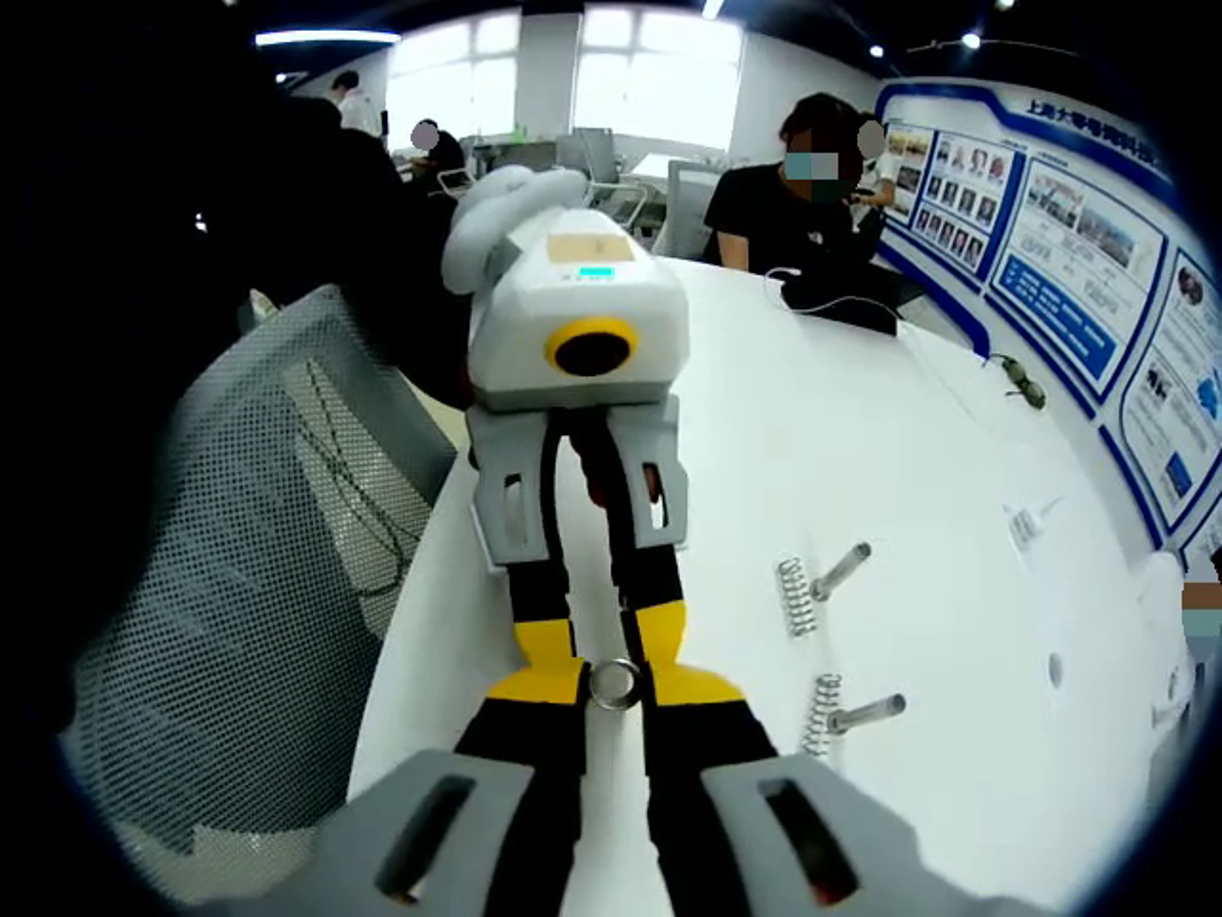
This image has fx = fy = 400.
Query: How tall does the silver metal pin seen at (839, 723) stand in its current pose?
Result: 5.8 cm
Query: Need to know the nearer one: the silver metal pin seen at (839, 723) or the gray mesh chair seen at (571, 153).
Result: the silver metal pin
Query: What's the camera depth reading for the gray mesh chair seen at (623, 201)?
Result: 193.6 cm
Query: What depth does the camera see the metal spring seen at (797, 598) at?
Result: 23.5 cm
